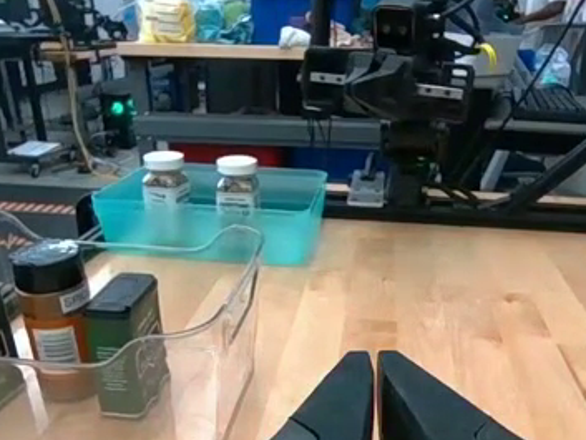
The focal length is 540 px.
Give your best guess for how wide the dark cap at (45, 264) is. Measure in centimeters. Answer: Maybe 4.3 cm.
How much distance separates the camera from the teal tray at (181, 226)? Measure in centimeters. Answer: Somewhere near 60.9 cm.
